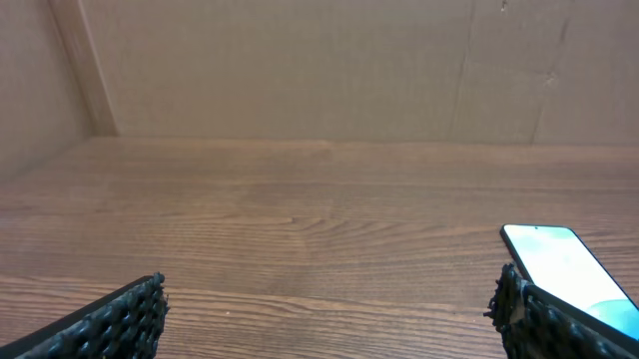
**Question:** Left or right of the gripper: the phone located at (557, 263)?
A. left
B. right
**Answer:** B

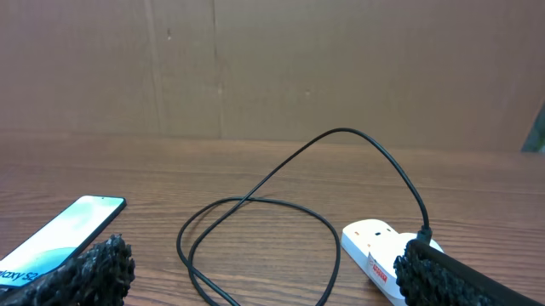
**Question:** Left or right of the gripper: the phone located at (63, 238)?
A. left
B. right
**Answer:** A

